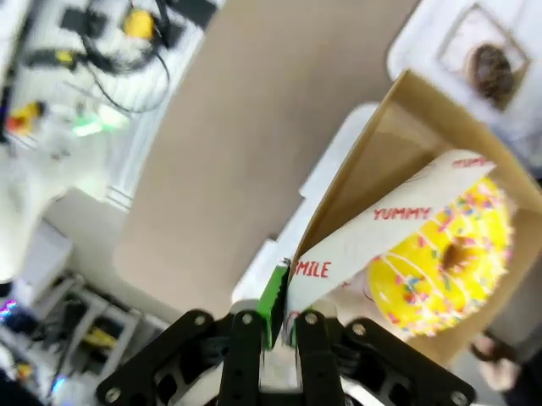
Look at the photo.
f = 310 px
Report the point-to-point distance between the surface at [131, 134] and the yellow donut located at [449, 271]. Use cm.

66.7 centimeters.

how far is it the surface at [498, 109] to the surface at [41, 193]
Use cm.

77.2 centimeters.

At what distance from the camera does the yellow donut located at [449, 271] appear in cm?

13.3 centimeters.

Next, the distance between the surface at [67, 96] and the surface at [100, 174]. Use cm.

21.0 centimeters.

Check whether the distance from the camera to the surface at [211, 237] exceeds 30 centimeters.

Yes.

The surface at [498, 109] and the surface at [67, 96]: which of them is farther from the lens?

The surface at [67, 96].

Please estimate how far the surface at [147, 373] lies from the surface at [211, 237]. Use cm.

47.5 centimeters.

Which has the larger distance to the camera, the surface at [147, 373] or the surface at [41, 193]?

The surface at [41, 193].

